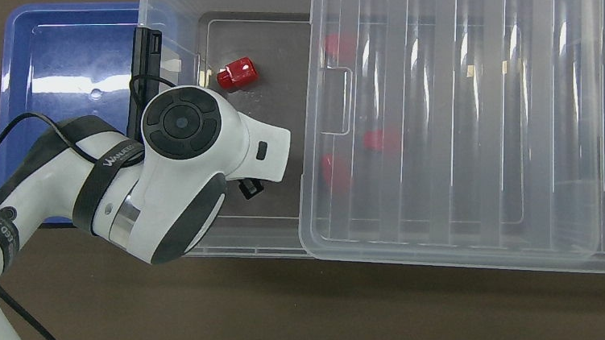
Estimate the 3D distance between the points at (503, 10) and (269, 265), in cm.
49.9
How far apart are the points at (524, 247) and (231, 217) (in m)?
0.43
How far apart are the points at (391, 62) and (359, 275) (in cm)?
34.2
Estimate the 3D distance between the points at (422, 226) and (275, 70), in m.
0.36
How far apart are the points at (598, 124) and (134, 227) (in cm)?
53.8
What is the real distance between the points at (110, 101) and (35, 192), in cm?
38.3
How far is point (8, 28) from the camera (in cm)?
85.0
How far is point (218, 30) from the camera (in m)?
0.88
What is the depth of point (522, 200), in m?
0.66
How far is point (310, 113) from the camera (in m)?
0.68
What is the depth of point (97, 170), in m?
0.51
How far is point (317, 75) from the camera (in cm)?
68.1
